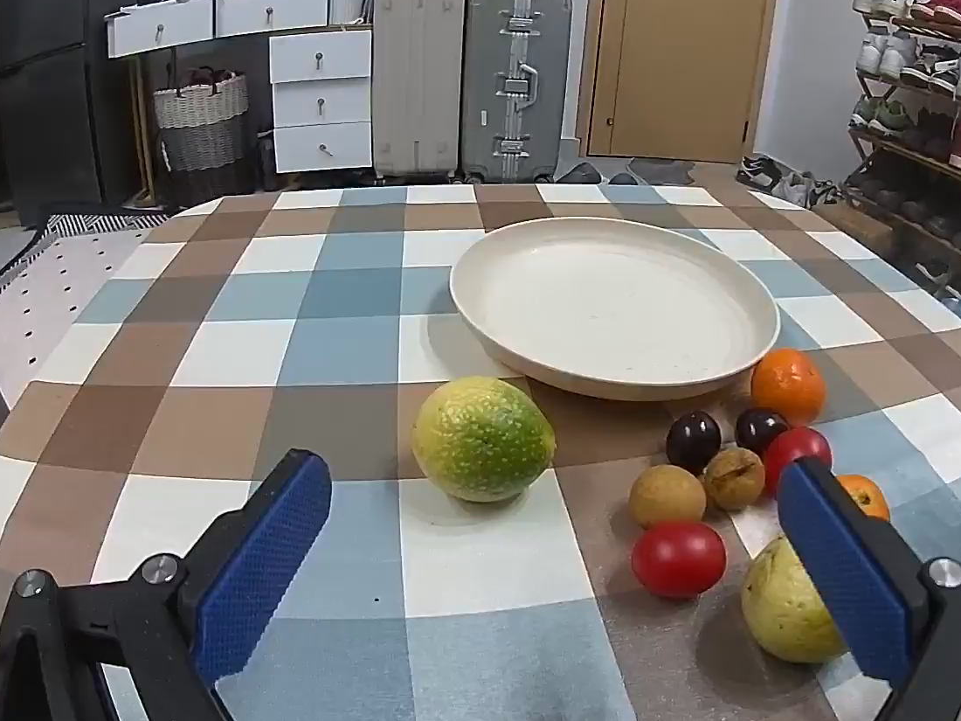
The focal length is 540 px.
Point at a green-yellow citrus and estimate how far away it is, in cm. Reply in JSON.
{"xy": [482, 440], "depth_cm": 20.4}
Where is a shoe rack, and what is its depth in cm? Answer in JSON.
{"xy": [943, 102], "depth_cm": 143.9}
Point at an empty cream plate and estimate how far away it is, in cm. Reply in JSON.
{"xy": [611, 312], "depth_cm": 37.8}
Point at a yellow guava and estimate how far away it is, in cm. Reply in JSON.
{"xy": [786, 605], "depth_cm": 14.8}
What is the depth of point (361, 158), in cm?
200.0
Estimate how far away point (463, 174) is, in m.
2.121
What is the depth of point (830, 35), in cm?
220.0
